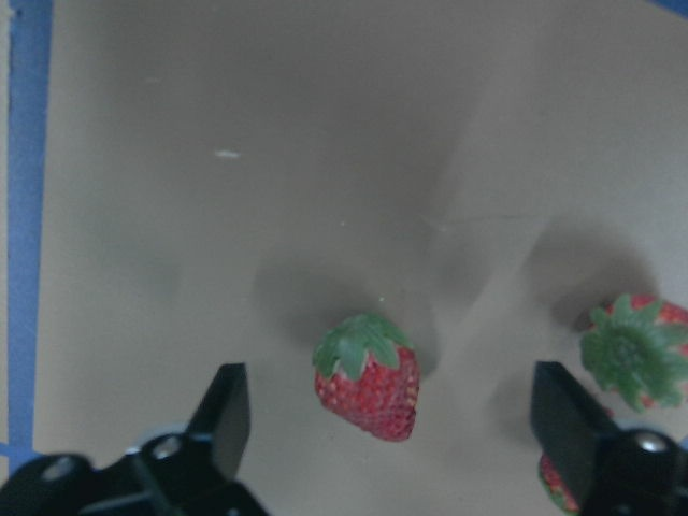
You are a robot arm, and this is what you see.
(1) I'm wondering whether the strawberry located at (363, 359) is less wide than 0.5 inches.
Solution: No.
